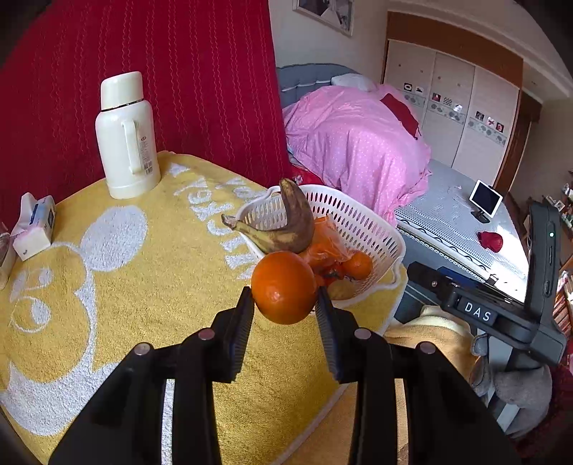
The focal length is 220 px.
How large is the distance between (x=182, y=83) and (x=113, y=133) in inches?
23.94

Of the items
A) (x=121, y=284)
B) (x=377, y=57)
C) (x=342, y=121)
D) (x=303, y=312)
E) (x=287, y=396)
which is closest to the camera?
(x=303, y=312)

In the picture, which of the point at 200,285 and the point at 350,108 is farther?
the point at 350,108

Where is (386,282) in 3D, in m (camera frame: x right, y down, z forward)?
(0.094, 0.043, 0.184)

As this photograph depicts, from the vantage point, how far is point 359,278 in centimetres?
25.5

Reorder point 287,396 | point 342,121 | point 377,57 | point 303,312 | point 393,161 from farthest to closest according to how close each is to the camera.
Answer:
point 377,57
point 342,121
point 393,161
point 287,396
point 303,312

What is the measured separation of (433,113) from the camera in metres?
2.493

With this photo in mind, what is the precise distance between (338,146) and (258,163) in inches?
16.74

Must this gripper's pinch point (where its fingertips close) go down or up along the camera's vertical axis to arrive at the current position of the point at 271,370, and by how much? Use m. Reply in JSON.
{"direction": "down", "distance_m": 0.090}

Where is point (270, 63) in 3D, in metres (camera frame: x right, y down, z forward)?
(-0.071, -0.929, 0.917)

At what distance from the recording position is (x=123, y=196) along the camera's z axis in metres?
0.346

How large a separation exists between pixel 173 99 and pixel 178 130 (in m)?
0.136

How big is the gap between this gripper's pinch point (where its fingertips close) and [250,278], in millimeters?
134

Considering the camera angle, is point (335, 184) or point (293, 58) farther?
point (293, 58)

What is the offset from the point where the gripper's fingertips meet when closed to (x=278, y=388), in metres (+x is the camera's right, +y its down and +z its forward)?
(-0.005, 0.103, 0.034)

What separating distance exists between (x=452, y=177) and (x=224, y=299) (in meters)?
2.265

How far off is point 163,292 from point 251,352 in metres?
0.123

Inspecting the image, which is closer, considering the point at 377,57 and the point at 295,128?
the point at 295,128

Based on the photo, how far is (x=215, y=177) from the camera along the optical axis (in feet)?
1.430

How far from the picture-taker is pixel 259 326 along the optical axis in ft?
0.697

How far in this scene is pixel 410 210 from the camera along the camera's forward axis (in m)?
1.047

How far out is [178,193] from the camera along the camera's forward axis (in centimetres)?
37.4

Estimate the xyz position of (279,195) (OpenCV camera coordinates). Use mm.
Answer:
(-6, -53, 278)

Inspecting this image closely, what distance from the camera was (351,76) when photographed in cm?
159.1

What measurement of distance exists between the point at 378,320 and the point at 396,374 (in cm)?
18.3

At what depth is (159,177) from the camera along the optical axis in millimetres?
409

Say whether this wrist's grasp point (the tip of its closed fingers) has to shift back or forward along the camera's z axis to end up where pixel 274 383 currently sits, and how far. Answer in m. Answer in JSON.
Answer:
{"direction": "forward", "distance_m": 0.037}
